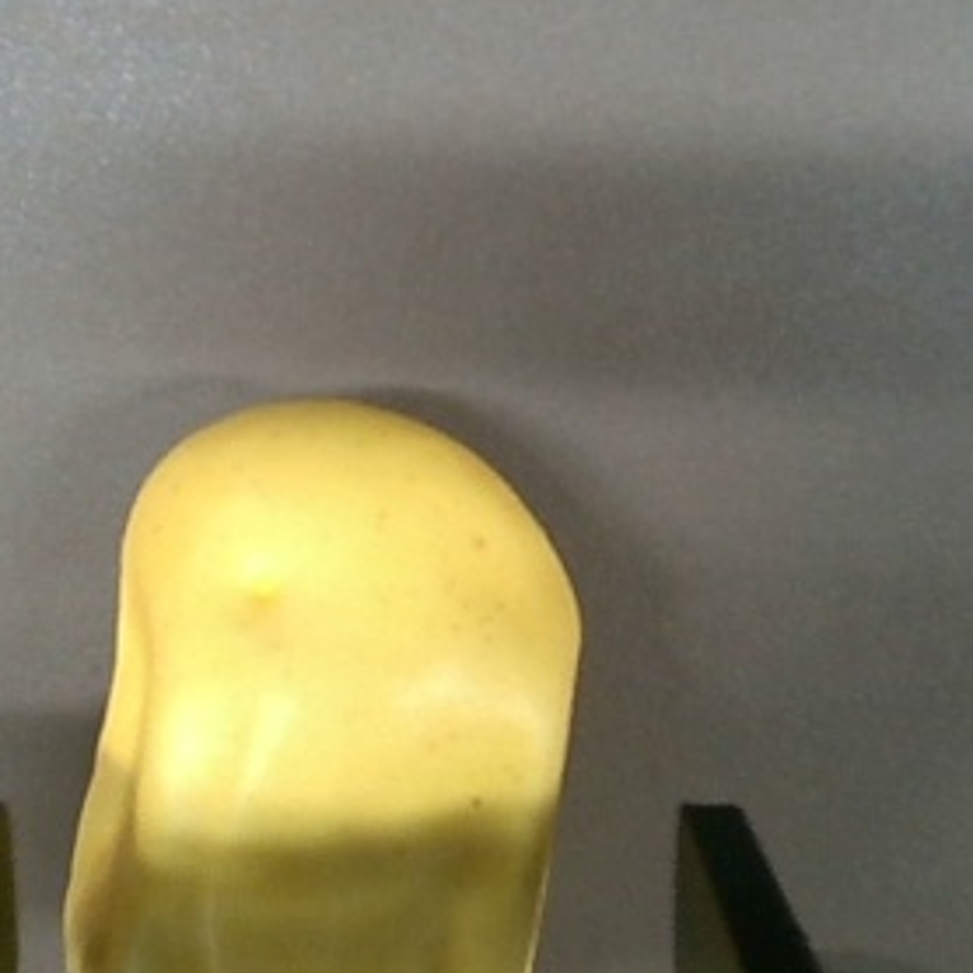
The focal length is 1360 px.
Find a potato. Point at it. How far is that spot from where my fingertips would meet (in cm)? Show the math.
Where the fingertips would meet: at (345, 912), depth: about 16.4 cm
Potato: at (323, 796), depth: about 13.9 cm
Forward = object depth - fingertip depth = 13.9 - 16.4 = -2.5 cm
Right of the fingertips: about -0.1 cm
Down from the fingertips: about -2.1 cm
Distance = sqrt(forward^2 + right^2 + down^2) = sqrt((-2.5)^2 + (-0.1)^2 + (-2.1)^2) = 3.3 cm
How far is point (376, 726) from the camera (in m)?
0.139
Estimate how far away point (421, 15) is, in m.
0.164
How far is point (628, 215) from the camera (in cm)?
16.8
